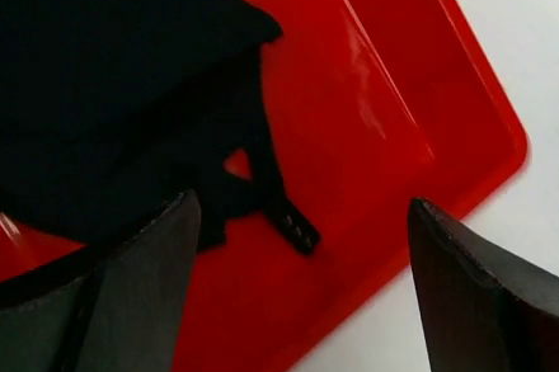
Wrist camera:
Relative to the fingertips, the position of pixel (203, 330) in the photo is lower.
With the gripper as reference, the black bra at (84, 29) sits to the left.
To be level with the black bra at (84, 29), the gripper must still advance 5.0in.
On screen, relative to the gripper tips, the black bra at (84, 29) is higher.
